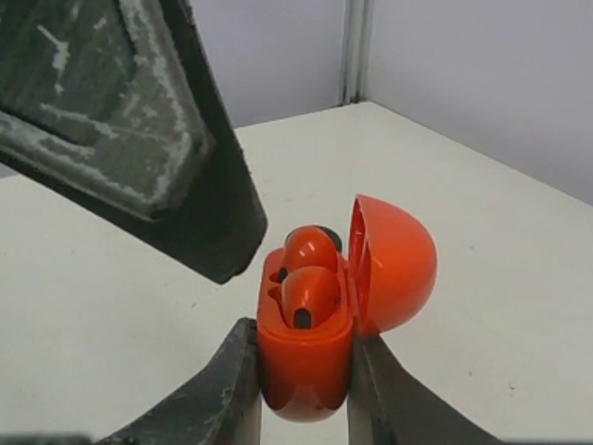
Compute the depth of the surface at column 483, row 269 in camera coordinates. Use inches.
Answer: I'd estimate 20.3 in.
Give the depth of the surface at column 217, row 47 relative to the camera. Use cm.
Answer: 80.1 cm or so.
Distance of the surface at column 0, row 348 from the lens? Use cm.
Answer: About 40.9 cm.
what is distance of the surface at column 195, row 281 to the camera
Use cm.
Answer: I'd say 48.3 cm.
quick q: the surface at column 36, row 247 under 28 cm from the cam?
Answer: no
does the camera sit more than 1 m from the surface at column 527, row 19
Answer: no
